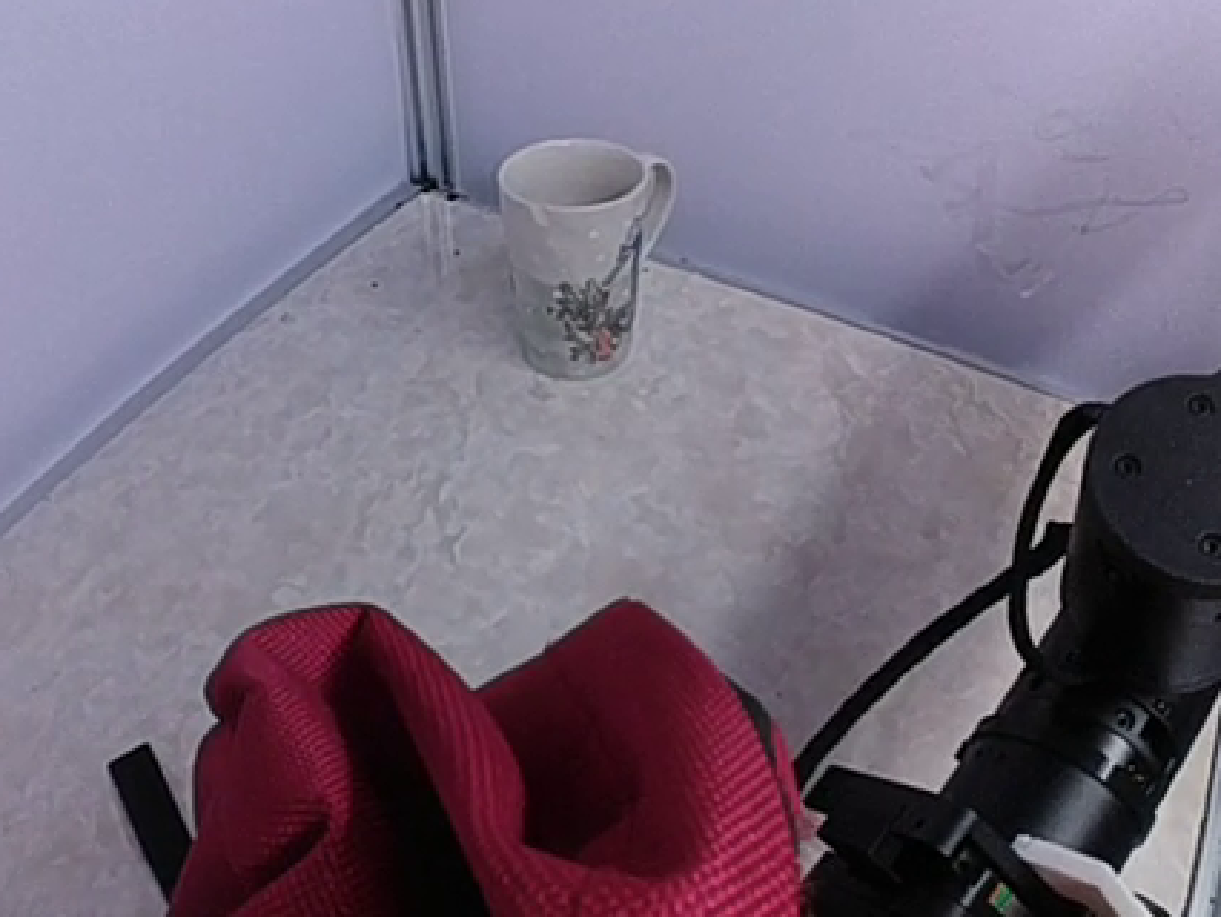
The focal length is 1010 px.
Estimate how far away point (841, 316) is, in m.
0.815
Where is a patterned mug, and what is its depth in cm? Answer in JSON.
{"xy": [614, 219], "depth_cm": 59.9}
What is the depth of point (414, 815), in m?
0.108
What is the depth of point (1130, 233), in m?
0.641
